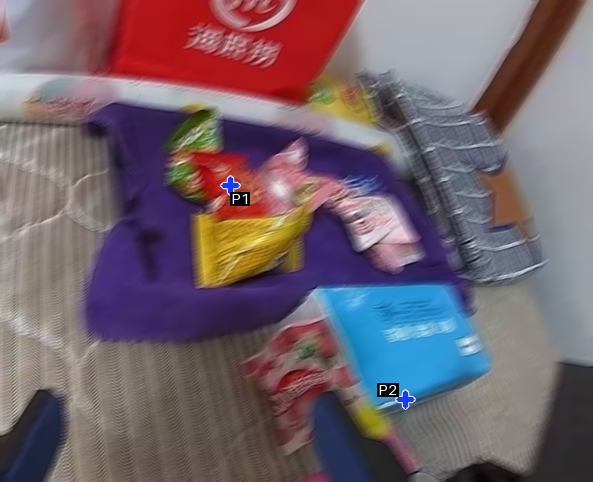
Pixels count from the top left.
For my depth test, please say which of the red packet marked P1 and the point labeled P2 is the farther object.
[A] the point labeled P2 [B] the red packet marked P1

[B]

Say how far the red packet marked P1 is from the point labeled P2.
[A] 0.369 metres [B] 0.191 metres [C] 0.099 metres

[B]

